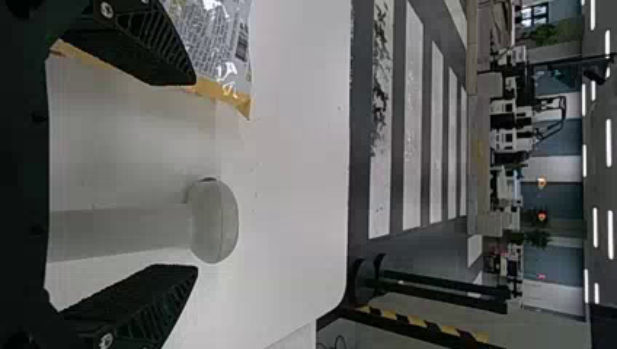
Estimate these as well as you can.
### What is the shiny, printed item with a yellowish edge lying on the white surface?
A plastic bag or package

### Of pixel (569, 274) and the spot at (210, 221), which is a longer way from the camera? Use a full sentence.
Comparing pixel (569, 274) with the spot at (210, 221), the object at greater depth is pixel (569, 274).

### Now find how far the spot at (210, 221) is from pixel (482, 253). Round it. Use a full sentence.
The direct distance between pixel (482, 253) and the spot at (210, 221) works out to 30 ft.

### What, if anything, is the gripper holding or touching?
Nothing is clearly gripped

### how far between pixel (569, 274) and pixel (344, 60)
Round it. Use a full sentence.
Taking depth into account, pixel (569, 274) and pixel (344, 60) are 48 ft apart.

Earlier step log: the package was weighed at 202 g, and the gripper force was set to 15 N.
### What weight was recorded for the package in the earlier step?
The recorded weight of the package was 202 g.

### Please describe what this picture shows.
A sideways view shows the dark jaws of a gripper over a white table bearing a pale, round-ended object and a plastic package, with a striped floor and a large indoor workspace beyond.

